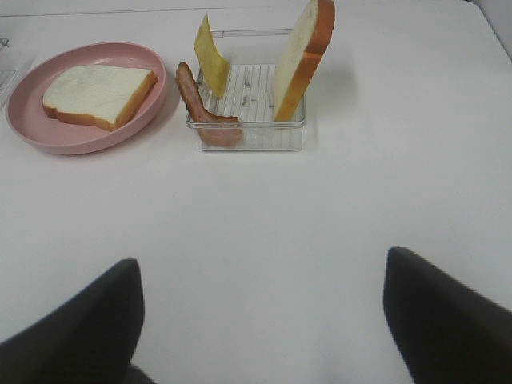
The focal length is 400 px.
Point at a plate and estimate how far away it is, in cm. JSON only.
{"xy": [50, 135], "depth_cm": 51.0}
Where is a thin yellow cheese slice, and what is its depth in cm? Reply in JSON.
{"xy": [214, 66], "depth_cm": 53.8}
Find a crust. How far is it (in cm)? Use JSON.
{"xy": [314, 52], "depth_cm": 41.5}
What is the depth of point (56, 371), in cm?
7.2
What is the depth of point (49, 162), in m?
0.487
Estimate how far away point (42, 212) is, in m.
0.439
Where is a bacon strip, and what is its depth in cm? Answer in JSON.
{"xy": [219, 138], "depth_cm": 46.1}
